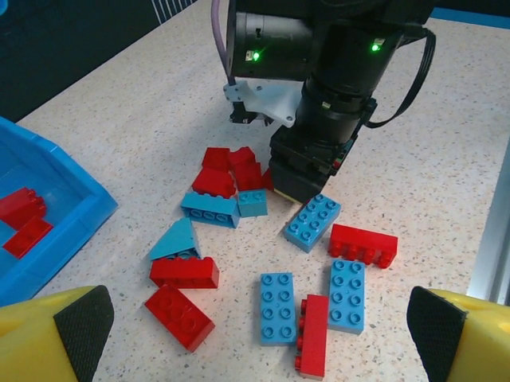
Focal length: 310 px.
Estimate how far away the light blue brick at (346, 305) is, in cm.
28.3
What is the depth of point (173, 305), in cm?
29.5
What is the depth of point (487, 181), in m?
0.364
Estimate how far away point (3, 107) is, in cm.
52.3
